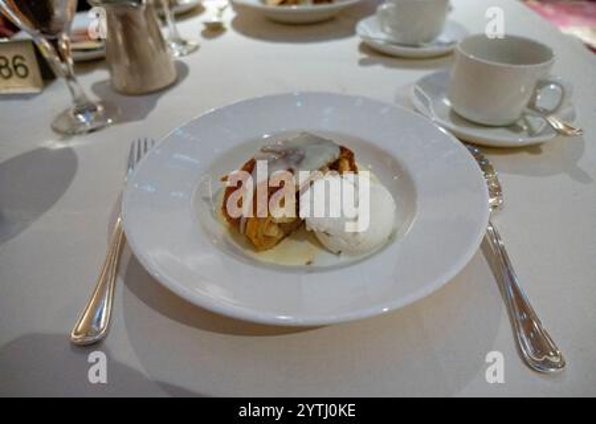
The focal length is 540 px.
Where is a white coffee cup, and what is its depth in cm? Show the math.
Pixel: (499, 78)
Endpoints: (448, 90), (554, 61)
Size in the image = √((554 − 448)² + (90 − 61)²) = 110 px
Actual size ≈ 8.8 cm
Depth = focal length × actual size ÷ size in the image = 540 × 8.8 ÷ 110 = 43.2 cm
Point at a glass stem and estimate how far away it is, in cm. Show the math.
Pixel: (64, 68)
Endpoints: (43, 37), (85, 107)
Size in the image = √((85 − 43)² + (107 − 37)²) = 82 px
Actual size ≈ 7.5 cm
Depth = focal length × actual size ÷ size in the image = 540 × 7.5 ÷ 82 = 49.4 cm
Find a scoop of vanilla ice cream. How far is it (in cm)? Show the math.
Pixel: (343, 221)
Endpoints: (301, 202), (394, 227)
Size in the image = √((394 − 301)² + (227 − 202)²) = 96 px
Actual size ≈ 6.2 cm
Depth = focal length × actual size ÷ size in the image = 540 × 6.2 ÷ 96 = 34.9 cm
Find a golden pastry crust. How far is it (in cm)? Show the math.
Pixel: (270, 224)
Endpoints: (240, 232), (352, 157)
Size in the image = √((352 − 240)² + (232 − 157)²) = 135 px
Actual size ≈ 8.8 cm
Depth = focal length × actual size ÷ size in the image = 540 × 8.8 ÷ 135 = 35.2 cm
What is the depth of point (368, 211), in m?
0.348
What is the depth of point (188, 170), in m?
0.386
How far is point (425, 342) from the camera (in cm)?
30.0
